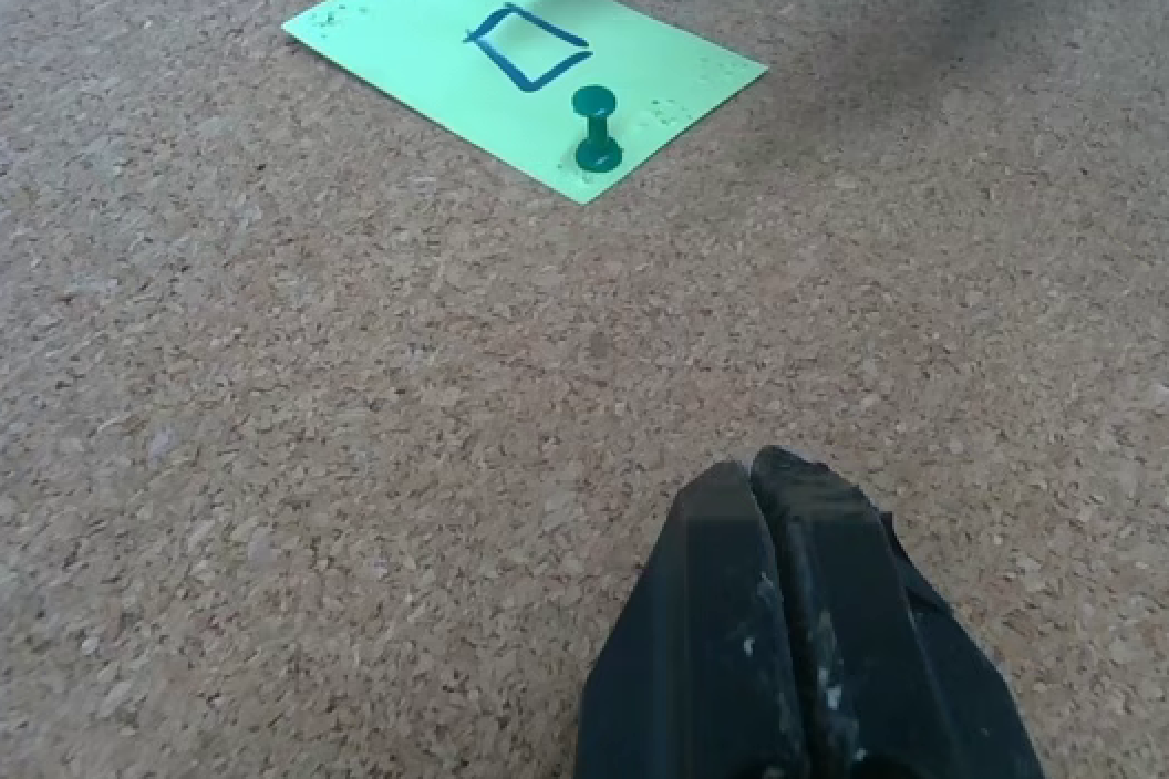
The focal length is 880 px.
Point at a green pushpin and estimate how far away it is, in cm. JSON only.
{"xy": [598, 153], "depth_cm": 14.6}
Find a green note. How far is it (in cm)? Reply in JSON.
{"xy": [474, 34], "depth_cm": 16.6}
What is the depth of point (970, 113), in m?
0.16
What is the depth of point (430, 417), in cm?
11.4
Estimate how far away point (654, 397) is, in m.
0.12
